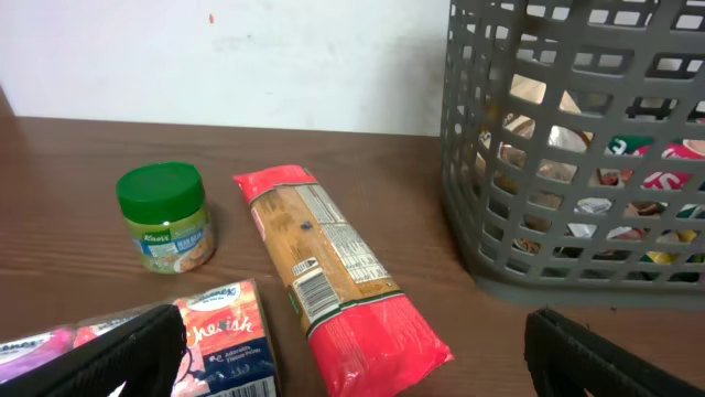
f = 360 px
How far from the tips of my gripper is the jar at (160,188) (cm)? A rough figure will do. -> approximately 25cm
Please give the horizontal and the vertical move that line up the jaws with the container at (642,88). Report lengths in cm. A rough figure will do. -> 16cm right, 4cm up
I'd like to know the vertical offset, gripper frame, from my fingers' line to the red pasta packet at (378,346). Report lengths in cm. A rough figure will do. -> 12cm down
Q: how far are the fingertips from the long multicoloured tissue pack at (228,364) (cm)? A rough figure will do. -> approximately 14cm
Along the tool's pointing axis, how far past the tip is the container at (642,88) (cm)? A rough figure will do. -> approximately 13cm
